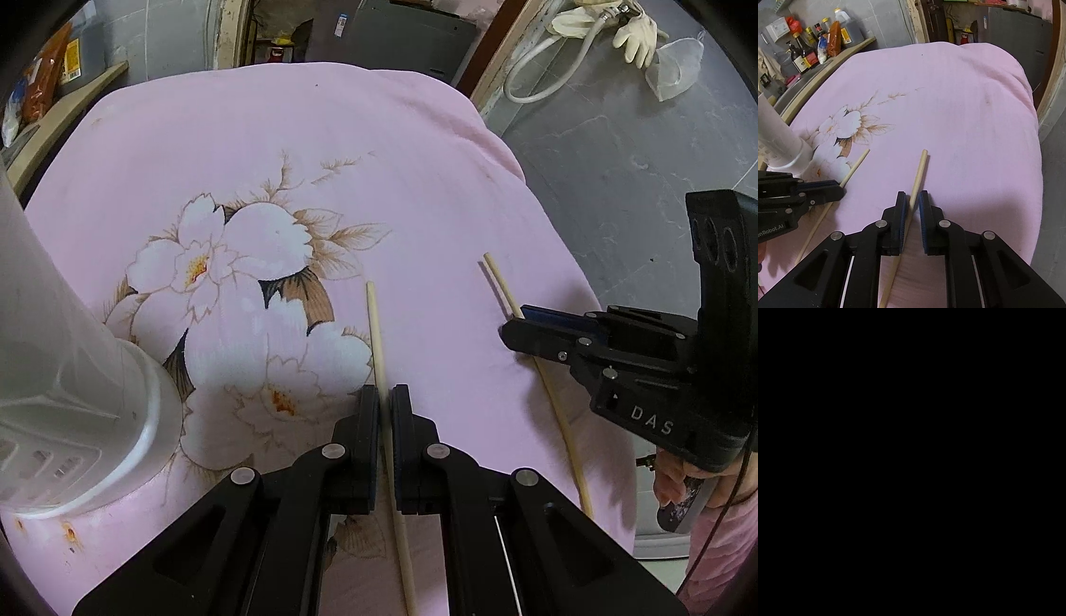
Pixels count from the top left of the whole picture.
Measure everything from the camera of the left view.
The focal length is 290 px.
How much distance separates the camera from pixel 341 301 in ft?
0.449

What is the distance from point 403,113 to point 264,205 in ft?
0.606

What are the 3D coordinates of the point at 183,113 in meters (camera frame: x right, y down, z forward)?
(-0.168, -0.175, 0.156)

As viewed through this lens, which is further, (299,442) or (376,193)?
(376,193)

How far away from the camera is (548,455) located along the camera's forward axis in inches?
5.11

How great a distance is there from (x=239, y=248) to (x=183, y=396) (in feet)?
0.243

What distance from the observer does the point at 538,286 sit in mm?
181

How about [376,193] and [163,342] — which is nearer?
[163,342]

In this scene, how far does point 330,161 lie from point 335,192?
0.031 m

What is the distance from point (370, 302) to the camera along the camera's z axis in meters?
0.141

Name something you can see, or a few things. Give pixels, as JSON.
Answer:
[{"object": "tall white plastic utensil holder", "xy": [71, 370]}]

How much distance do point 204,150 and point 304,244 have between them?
0.113 m

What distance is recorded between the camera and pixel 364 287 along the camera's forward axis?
0.472ft

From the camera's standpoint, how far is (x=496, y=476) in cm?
6.9

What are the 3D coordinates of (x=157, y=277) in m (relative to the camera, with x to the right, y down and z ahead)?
(-0.108, -0.020, 0.109)

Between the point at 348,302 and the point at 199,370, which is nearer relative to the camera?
the point at 199,370

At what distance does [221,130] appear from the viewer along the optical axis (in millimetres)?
159

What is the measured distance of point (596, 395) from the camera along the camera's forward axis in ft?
0.302
